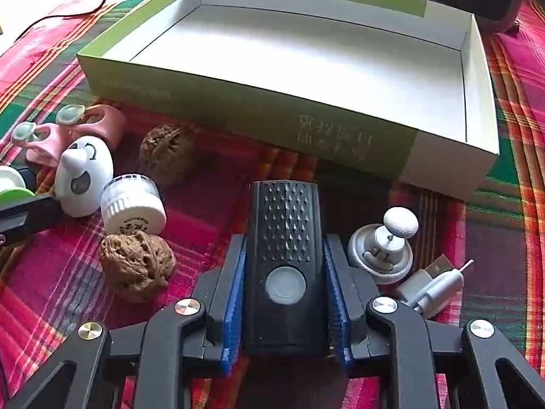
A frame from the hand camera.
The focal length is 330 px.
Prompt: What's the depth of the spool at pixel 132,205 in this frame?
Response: 11.4 cm

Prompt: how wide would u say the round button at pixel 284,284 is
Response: 1.3 cm

